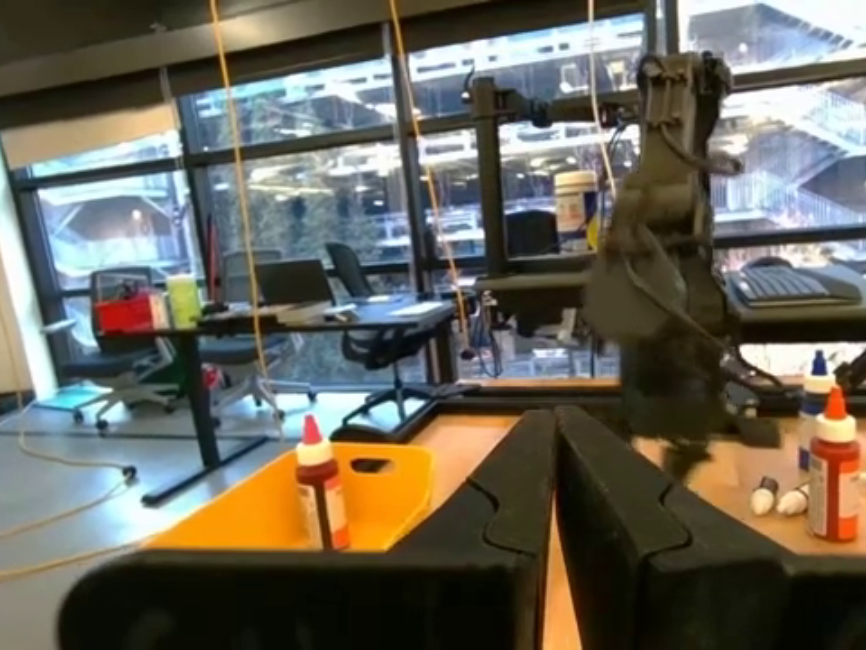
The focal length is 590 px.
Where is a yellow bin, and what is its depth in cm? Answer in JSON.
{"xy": [249, 520], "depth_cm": 46.0}
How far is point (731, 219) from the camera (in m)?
3.153
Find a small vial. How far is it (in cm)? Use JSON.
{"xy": [762, 499], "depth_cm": 49.9}
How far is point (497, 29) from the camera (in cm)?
314.1
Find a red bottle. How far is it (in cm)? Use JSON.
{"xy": [834, 454], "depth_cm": 43.5}
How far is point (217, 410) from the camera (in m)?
3.741
